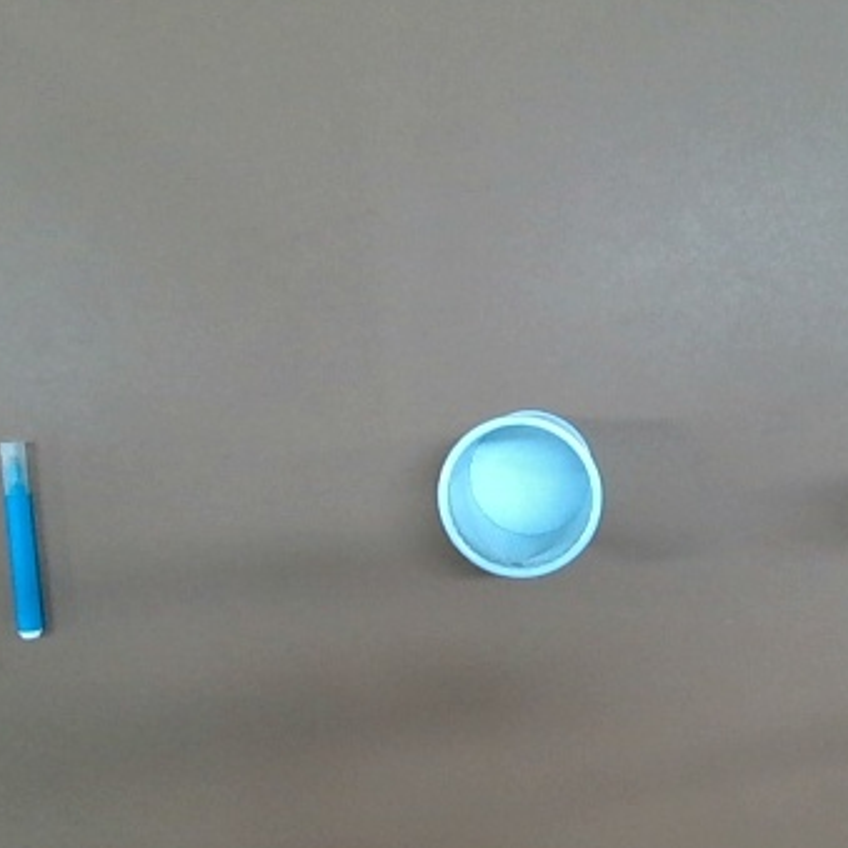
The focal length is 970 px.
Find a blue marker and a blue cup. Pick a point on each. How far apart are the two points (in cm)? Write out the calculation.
Blue marker: pixel (18, 539), depth ~ 63.7 cm
Blue cup: pixel (519, 496), depth ~ 62.1 cm
Difference in the image plane ~ 33.4 cm
Depth difference = 63.7 - 62.1 = 1.6 cm
Straight-line distance = sqrt(difference in the image plane**2 + depth difference**2) = sqrt(33.4**2 + 1.6**2) = 33.4 cm
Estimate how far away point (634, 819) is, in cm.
67.3
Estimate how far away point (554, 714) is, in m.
0.659
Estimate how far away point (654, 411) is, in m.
0.616
